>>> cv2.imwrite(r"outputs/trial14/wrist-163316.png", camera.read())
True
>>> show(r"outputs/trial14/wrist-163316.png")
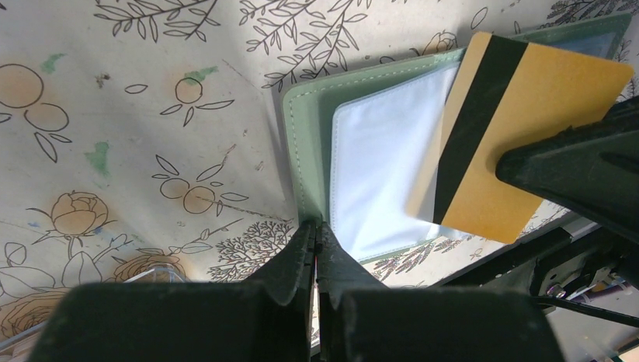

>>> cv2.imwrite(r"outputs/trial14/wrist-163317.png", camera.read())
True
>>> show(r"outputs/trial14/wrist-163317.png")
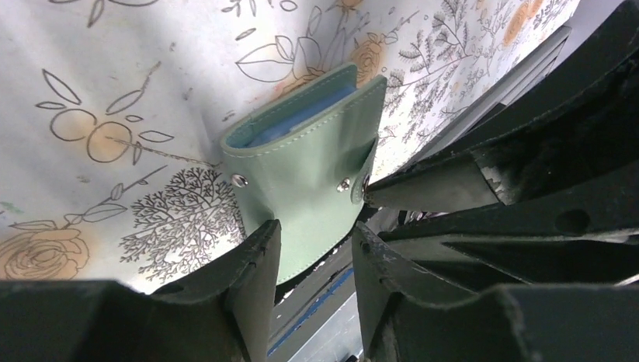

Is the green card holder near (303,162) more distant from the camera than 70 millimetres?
yes
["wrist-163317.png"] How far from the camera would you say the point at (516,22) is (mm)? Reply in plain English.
Roughly 296 millimetres from the viewpoint.
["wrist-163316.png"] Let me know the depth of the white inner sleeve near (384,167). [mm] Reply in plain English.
Depth: 140 millimetres.
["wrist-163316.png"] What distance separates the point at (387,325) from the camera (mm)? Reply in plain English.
About 31 millimetres.
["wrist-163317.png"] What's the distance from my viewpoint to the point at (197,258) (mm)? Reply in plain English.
About 147 millimetres.
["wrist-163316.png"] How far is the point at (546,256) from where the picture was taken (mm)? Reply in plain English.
257 millimetres.
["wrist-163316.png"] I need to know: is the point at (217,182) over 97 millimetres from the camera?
yes
